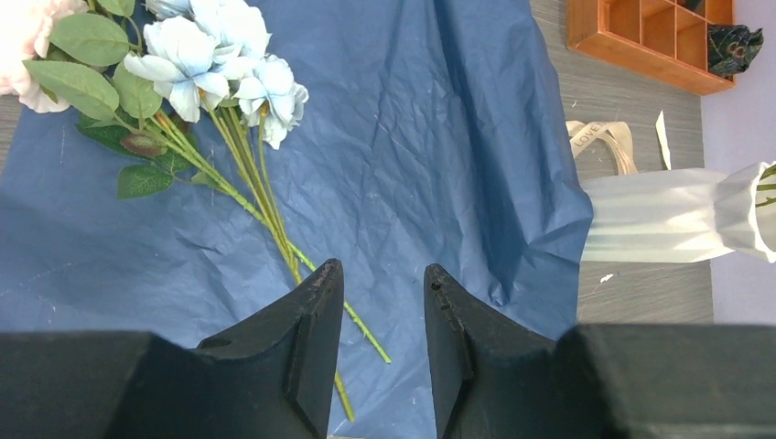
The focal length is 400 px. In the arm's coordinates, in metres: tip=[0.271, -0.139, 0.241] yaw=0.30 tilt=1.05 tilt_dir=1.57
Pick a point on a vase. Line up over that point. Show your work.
Vase: pixel (677, 215)
Spot straight below the gripper: (269, 265)
Error right in the picture ≈ 0.258 m
Error up in the picture ≈ 0.038 m
Picture right, in the arm's axes = (cos(yaw), sin(yaw)) = (cos(0.30), sin(0.30)) = (0.955, 0.296)
Picture up, in the arm's axes = (-sin(yaw), cos(yaw)) = (-0.296, 0.955)
Move = error right · picture right + error up · picture up = 0.258 · (0.955, 0.296) + 0.038 · (-0.296, 0.955) = (0.235, 0.113) m
Goal = tip + move = (0.271, -0.139) + (0.235, 0.113) = (0.506, -0.026) m
Distance to move = √(0.235² + 0.113²) = 0.261 m
Lined up already (within 0.02 m)? 0.261 ≥ 0.02, so no
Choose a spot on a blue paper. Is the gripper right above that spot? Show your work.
Blue paper: pixel (424, 174)
Spot straight below the gripper: (269, 265)
Error right in the picture ≈ 0.158 m
Error up in the picture ≈ 0.097 m
Picture right, in the arm's axes = (cos(yaw), sin(yaw)) = (cos(0.30), sin(0.30)) = (0.955, 0.296)
Picture up, in the arm's axes = (-sin(yaw), cos(yaw)) = (-0.296, 0.955)
Move = error right · picture right + error up · picture up = 0.158 · (0.955, 0.296) + 0.097 · (-0.296, 0.955) = (0.122, 0.139) m
Goal = tip + move = (0.271, -0.139) + (0.122, 0.139) = (0.393, 0.000) m
Distance to move = √(0.122² + 0.139²) = 0.185 m
Lined up (within 0.02 m)? 0.185 ≥ 0.02, so no
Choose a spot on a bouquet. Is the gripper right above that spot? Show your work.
Bouquet: pixel (173, 72)
Spot straight below the gripper: (269, 265)
Error right in the picture ≈ -0.079 m
Error up in the picture ≈ 0.124 m
Picture right, in the arm's axes = (cos(yaw), sin(yaw)) = (cos(0.30), sin(0.30)) = (0.955, 0.296)
Picture up, in the arm's axes = (-sin(yaw), cos(yaw)) = (-0.296, 0.955)
Move = error right · picture right + error up · picture up = -0.079 · (0.955, 0.296) + 0.124 · (-0.296, 0.955) = (-0.112, 0.095) m
Goal = tip + move = (0.271, -0.139) + (-0.112, 0.095) = (0.159, -0.044) m
Distance to move = √((-0.112)² + 0.095²) = 0.147 m
Lined up (within 0.02 m)? 0.147 ≥ 0.02, so no
